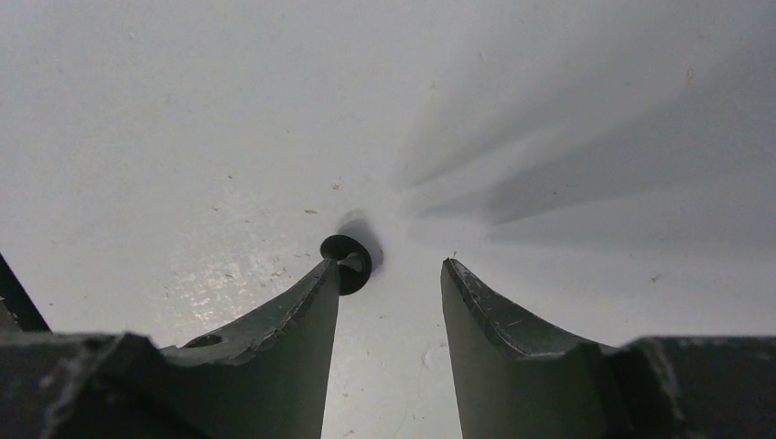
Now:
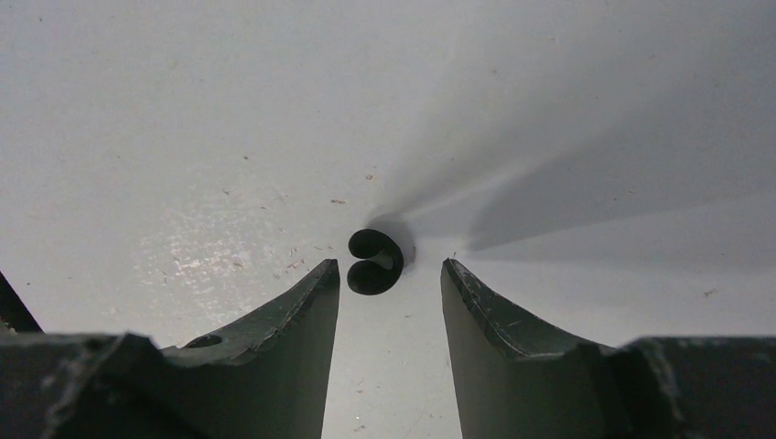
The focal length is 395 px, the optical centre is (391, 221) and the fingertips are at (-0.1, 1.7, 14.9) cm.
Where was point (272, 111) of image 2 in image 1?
[249, 134]
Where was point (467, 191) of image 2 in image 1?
[424, 195]
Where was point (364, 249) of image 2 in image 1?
[334, 253]
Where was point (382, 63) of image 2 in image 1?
[340, 85]
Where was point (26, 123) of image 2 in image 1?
[49, 159]
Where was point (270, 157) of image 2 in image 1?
[250, 175]
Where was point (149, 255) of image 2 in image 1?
[153, 272]
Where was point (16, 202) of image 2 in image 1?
[40, 229]
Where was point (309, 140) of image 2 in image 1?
[283, 157]
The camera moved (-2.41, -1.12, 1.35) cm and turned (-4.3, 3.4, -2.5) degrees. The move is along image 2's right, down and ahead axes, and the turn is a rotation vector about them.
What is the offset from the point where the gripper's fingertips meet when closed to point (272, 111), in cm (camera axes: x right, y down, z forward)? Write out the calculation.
Same point in image 1: (249, 134)
Lens distortion: small
Without the rotation = (249, 134) rotated by (4.3, -3.4, 2.5) degrees = (223, 93)
Disparity in x = 223 - 272 = -49 px
Pixels from centre = 223 - 391 = -168 px
Depth = (focal length * move right - pixels from centre * move ahead) / disparity = (395 * (-2.41) - (-168) * 1.35) / (-49) = (-951.95 - (-226.8)) / (-49) = -725.15 / (-49) = 14.8 cm
Right of the camera = (x - centre x) * depth / focal length = (272 - 391) * 14.8 / 395 = -4.5 cm
Down from the camera = (y - centre y) * depth / focal length = (111 - 221) * 14.8 / 395 = -4.1 cm
From the fingertips = (right, down, depth) - fingertips = (-4.5, -4.1, 14.8) - (-0.1, 1.7, 14.9) = (-4.4, -5.8, -0.1) cm
Between the fingers? no
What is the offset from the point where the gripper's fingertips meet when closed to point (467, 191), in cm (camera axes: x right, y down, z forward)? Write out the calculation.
Same point in image 1: (424, 195)
Lens distortion: small
Without the rotation = (424, 195) rotated by (4.3, -3.4, 2.5) degrees = (402, 166)
Disparity in x = 402 - 467 = -65 px
Pixels from centre = 402 - 391 = 11 px
Depth = (focal length * move right - pixels from centre * move ahead) / disparity = (395 * (-2.41) - 11 * 1.35) / (-65) = (-951.95 - 14.85) / (-65) = -966.8 / (-65) = 14.9 cm
Right of the camera = (x - centre x) * depth / focal length = (467 - 391) * 14.9 / 395 = 2.9 cm
Down from the camera = (y - centre y) * depth / focal length = (191 - 221) * 14.9 / 395 = -1.1 cm
From the fingertips = (right, down, depth) - fingertips = (2.9, -1.1, 14.9) - (-0.1, 1.7, 14.9) = (3.0, -2.8, 0.0) cm
Between the fingers? no
